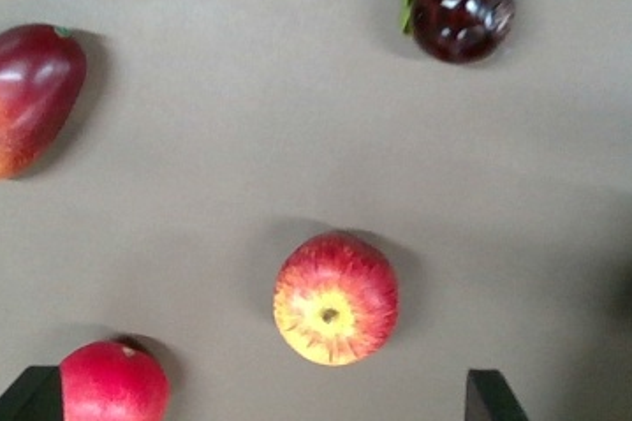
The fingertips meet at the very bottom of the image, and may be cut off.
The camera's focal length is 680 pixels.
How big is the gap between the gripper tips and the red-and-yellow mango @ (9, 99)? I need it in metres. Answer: approximately 0.304 m
